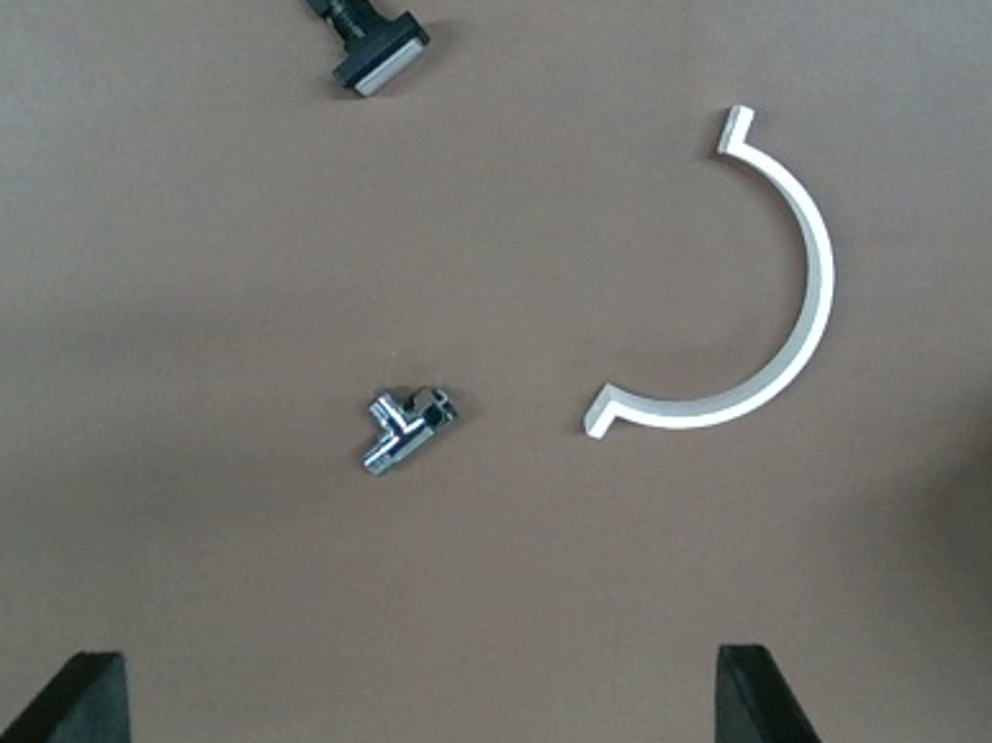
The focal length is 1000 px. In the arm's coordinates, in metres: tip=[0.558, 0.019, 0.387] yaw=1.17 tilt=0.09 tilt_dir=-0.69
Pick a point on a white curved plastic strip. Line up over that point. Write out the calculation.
White curved plastic strip: at (618, 404)
Spot straight below the gripper: (491, 280)
Gap right in the image ≈ 0.069 m
Gap up in the image ≈ -0.068 m
Image right, in the arm's axes = (cos(yaw), sin(yaw)) = (cos(1.17), sin(1.17)) = (0.390, 0.921)
Image up, in the arm's axes = (-sin(yaw), cos(yaw)) = (-0.921, 0.390)
Move = gap right × image right + gap up × image up = 0.069 × (0.390, 0.921) + (-0.068) × (-0.921, 0.390) = (0.090, 0.037) m
Target = tip + move = (0.558, 0.019) + (0.090, 0.037) = (0.648, 0.056) m
Length of the move = √(0.090² + 0.037²) = 0.097 m
Already lined up (within 0.02 m)? 0.097 ≥ 0.02, so no
